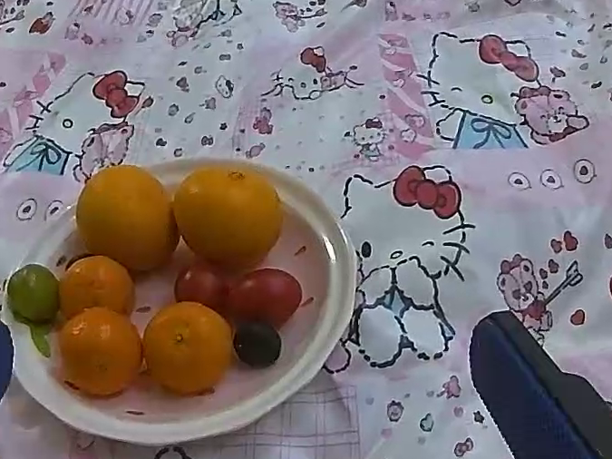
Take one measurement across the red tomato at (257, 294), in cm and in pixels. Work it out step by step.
True size ≈ 3.6 cm
Opposite edges: (232, 288), (299, 304)
Apparent size = √((299 - 232)² + (304 - 288)²) = 69 px
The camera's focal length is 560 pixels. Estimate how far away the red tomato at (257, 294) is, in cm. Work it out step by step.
Distance from the camera = focal length · true size / apparent size = 560 · 3.6 / 69 = 29.2 cm
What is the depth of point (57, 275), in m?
0.325
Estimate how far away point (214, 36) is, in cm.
47.8
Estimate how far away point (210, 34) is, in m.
0.480
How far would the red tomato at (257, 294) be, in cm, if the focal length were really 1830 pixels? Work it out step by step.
Distance from the camera = focal length · true size / apparent size = 1830 · 3.6 / 69 = 95.5 cm
